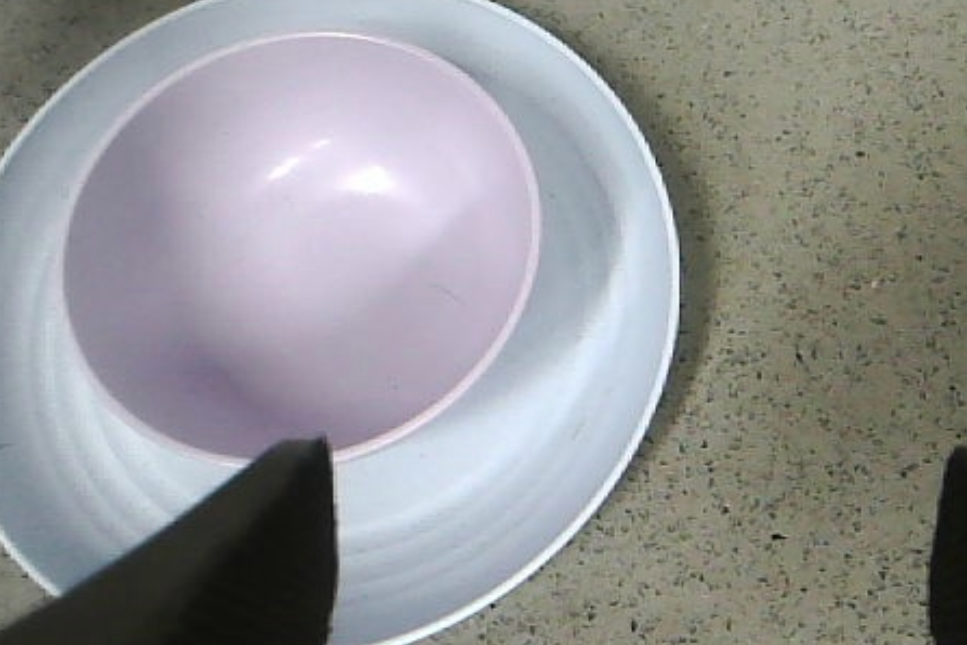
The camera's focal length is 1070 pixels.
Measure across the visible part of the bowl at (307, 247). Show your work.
True size ≈ 12.8 cm
Edges: (63, 247), (537, 247)
Size in the image = 537 − 63 = 474 px
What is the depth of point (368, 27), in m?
0.370
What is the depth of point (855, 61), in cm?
39.5
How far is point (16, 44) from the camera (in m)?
0.400
